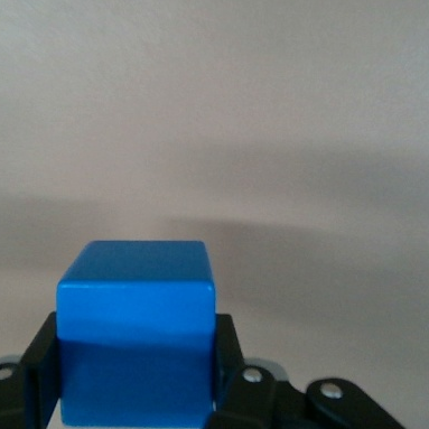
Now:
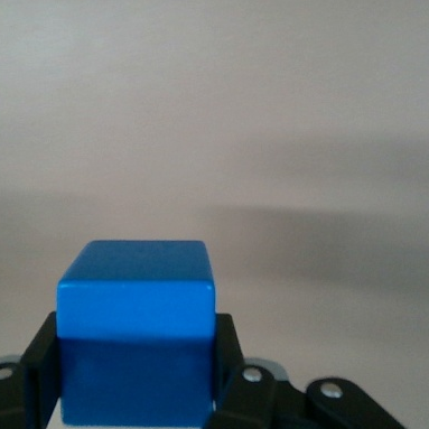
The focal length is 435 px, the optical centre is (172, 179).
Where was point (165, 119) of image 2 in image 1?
[32, 89]
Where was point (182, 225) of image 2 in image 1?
[49, 222]
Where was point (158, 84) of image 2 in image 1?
[25, 44]
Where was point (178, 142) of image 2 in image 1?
[48, 119]
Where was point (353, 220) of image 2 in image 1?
[251, 227]
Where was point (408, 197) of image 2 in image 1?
[313, 204]
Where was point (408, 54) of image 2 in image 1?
[323, 34]
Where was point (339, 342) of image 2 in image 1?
hidden
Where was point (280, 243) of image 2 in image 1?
hidden
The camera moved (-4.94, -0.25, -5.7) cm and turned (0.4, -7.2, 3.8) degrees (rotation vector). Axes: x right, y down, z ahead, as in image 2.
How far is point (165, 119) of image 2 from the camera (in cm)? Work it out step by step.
Same point in image 1: (32, 89)
Lens distortion: small
Corrected for the turn = (32, 89) rotated by (-0.4, 7.2, -3.8) degrees = (85, 102)
Parallax in x = 85 - 165 = -80 px
Pixels from centre = 85 - 172 = -87 px
Depth = (focal length · move right - pixels from centre · move ahead) / parallax = (435 · (-4.94) - (-87) · (-5.7)) / (-80) = (-2148.9 - 495.9) / (-80) = -2644.8 / (-80) = 33.1 cm
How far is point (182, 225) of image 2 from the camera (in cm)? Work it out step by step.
Same point in image 1: (49, 222)
Lens distortion: small
Corrected for the turn = (49, 222) rotated by (-0.4, 7.2, -3.8) degrees = (109, 230)
Parallax in x = 109 - 182 = -73 px
Pixels from centre = 109 - 172 = -63 px
Depth = (focal length · move right - pixels from centre · move ahead) / parallax = (435 · (-4.94) - (-63) · (-5.7)) / (-73) = (-2148.9 - 359.1) / (-73) = -2508 / (-73) = 34.4 cm
